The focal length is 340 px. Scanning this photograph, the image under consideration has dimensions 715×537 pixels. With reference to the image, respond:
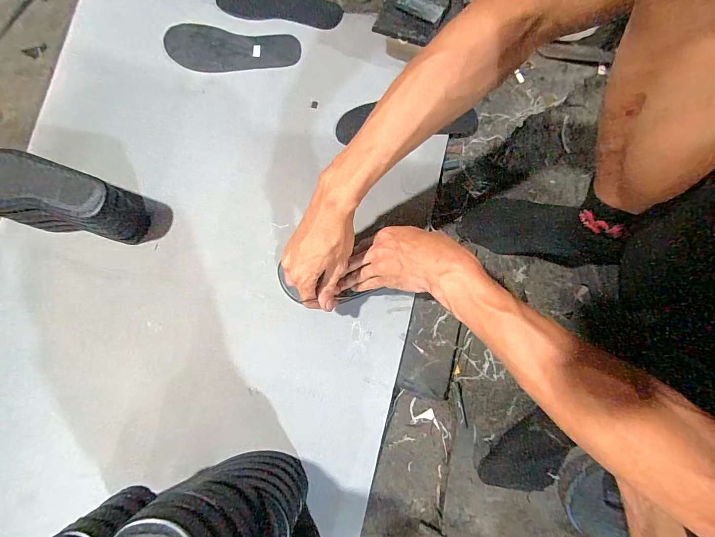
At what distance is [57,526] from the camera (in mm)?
471

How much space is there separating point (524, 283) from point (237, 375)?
465mm

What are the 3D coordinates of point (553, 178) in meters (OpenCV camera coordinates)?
(0.327, -0.150, 0.563)

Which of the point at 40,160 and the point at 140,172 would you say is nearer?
the point at 40,160

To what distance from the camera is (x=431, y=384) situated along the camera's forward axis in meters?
0.48

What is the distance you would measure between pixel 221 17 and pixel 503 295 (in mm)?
703

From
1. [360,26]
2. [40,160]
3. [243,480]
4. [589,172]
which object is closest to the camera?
[243,480]

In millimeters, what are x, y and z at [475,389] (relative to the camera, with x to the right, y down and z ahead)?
(176, 181, 503)

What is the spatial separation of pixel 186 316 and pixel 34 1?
27.09 inches

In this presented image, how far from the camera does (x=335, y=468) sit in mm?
506

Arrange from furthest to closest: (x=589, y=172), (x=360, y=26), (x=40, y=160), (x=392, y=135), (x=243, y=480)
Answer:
(x=360, y=26) → (x=589, y=172) → (x=40, y=160) → (x=243, y=480) → (x=392, y=135)

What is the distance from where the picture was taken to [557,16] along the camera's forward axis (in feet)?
0.90

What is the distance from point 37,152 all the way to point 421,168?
0.63 metres

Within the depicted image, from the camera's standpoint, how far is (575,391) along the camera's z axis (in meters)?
0.27

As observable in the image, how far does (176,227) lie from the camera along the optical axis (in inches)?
22.70

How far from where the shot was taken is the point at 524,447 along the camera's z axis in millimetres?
483

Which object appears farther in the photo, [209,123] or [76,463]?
[209,123]

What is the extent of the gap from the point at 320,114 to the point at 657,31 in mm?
507

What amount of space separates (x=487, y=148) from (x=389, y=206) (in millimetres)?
212

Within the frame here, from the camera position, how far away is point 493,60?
31.2cm

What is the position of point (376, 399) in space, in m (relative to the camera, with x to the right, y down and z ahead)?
(0.028, 0.193, 0.495)

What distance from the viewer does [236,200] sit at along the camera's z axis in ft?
1.88

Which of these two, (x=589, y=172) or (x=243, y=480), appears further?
(x=589, y=172)
